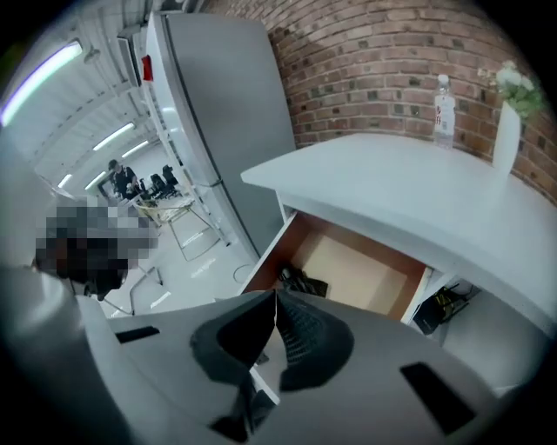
Query: What's the straight distance from the umbrella at (302, 282) over to the drawer at (357, 262), in inches? Answer in a sentence.
Result: I get 5.4 inches.
Query: How far is the tall grey cabinet at (227, 114) from where the picture was taken, in inches? Tell me briefly.
Result: Around 15.7 inches.
Query: Compare the depth of pixel (398, 188) and the umbrella at (302, 282); which is closer to the camera? Answer in a sentence.
Result: Pixel (398, 188) is nearer.
Query: How far does the tall grey cabinet at (227, 114) sit from pixel (377, 150), in inches? Tell me briefly.
Result: approx 20.5 inches
Query: I'm checking: the drawer at (357, 262) further than 5 inches from the camera? Reply YES or NO.
Result: YES
